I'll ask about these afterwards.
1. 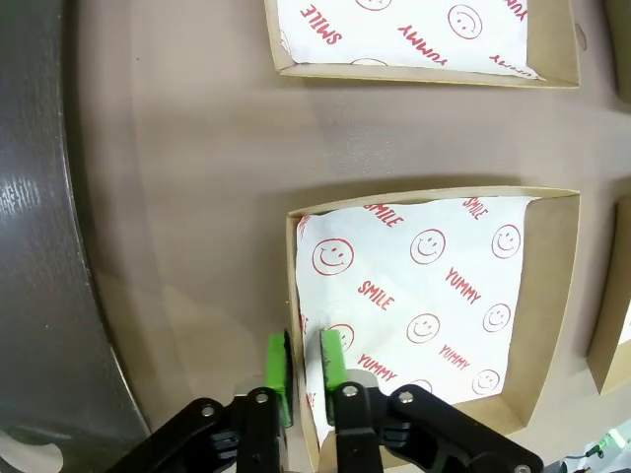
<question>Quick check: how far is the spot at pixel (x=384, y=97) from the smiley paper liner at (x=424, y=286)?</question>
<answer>About 0.090 metres.</answer>
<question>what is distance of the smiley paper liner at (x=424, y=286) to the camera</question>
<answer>About 0.166 metres.</answer>
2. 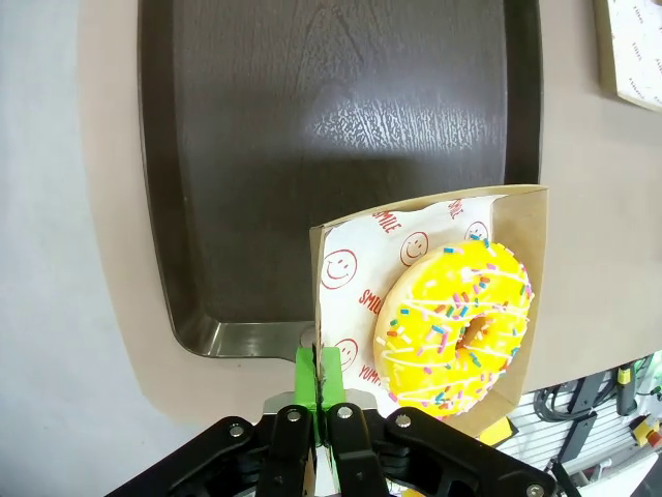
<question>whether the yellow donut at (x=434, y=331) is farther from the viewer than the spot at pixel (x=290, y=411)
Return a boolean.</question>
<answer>True</answer>
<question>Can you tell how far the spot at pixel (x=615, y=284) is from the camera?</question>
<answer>About 0.325 metres.</answer>
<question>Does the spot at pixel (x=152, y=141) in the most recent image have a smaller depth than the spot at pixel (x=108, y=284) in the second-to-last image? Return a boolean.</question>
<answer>False</answer>
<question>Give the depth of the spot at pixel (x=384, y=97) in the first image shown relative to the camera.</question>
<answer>About 0.141 metres.</answer>
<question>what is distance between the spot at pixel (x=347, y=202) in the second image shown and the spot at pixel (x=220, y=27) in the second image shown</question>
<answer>About 0.159 metres.</answer>
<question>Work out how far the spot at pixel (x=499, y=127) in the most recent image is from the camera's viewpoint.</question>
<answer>About 0.259 metres.</answer>
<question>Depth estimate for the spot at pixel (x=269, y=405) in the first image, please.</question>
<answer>About 0.098 metres.</answer>
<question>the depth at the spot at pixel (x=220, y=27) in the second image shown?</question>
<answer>About 0.222 metres.</answer>
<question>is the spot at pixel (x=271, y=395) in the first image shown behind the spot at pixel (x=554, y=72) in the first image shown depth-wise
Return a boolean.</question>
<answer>False</answer>
